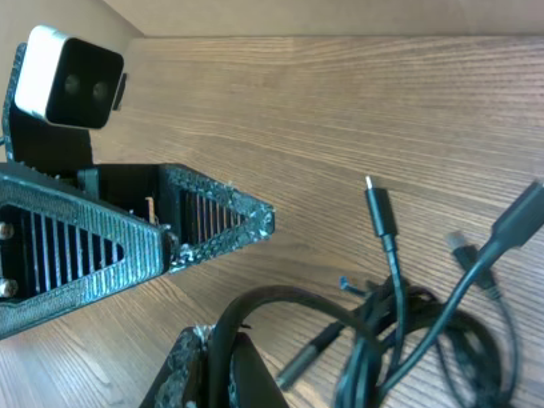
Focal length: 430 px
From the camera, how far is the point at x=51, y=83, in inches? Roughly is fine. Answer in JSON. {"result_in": 7}
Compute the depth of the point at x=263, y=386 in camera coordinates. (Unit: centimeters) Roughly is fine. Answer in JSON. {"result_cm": 7}
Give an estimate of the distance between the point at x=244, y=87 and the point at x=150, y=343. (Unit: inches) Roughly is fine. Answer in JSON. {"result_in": 15}
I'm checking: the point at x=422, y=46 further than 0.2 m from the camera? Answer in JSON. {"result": true}
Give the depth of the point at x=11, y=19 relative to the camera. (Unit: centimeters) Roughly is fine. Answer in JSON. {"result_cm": 75}
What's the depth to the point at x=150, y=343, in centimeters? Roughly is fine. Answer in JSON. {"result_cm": 55}
